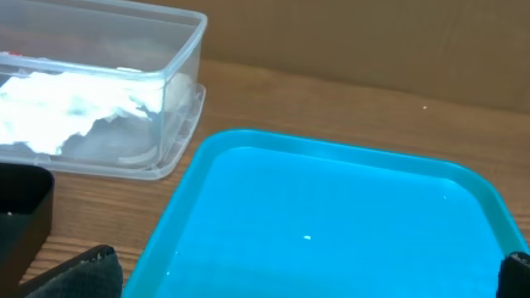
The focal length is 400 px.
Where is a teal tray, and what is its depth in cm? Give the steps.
Location: (330, 243)
Edge pixels: (151, 237), (522, 237)
Size in the image = 522 - 151 = 371 px
Actual size: about 30.3 cm
Distance = focal length * actual size / size in the image = 400 * 30.3 / 371 = 32.7 cm
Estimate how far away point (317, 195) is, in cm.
36.9
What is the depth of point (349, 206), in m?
0.363
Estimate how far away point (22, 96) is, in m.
0.315
